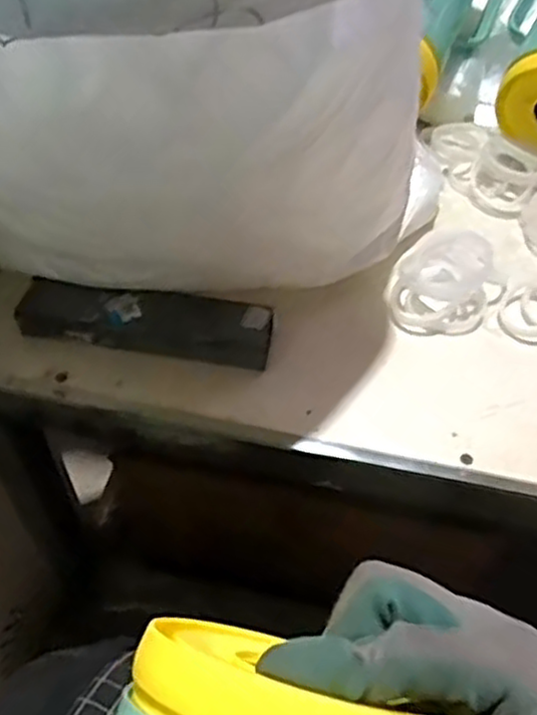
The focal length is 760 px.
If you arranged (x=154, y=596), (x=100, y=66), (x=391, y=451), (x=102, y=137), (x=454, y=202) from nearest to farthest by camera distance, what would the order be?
(x=100, y=66) → (x=102, y=137) → (x=391, y=451) → (x=454, y=202) → (x=154, y=596)

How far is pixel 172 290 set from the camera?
0.615 metres

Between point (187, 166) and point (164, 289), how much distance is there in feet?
0.521

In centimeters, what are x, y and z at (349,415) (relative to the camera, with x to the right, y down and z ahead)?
(6.5, 4.6, 59.5)

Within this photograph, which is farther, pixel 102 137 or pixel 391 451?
pixel 391 451

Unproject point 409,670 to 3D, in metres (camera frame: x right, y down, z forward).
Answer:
(0.048, 0.107, 0.257)

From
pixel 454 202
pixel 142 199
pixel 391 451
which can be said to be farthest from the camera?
pixel 454 202

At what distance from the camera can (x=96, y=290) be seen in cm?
62.3

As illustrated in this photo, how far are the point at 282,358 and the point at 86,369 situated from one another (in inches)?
6.19

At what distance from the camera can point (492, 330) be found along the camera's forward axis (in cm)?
65.6

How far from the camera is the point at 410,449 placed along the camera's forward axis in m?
0.577

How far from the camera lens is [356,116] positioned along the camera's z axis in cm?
50.9

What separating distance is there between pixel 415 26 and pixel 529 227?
0.978 ft

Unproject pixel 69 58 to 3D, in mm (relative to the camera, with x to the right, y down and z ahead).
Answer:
(-104, -157, 408)

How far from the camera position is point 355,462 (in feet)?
1.903

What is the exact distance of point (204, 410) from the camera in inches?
23.45

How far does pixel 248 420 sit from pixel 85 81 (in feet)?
0.899

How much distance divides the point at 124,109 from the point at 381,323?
0.307 meters

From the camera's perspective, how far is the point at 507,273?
0.707m

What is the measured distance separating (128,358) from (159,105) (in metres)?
0.249

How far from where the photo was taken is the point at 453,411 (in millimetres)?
603

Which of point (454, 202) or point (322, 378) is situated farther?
point (454, 202)

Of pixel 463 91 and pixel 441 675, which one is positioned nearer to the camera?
pixel 441 675
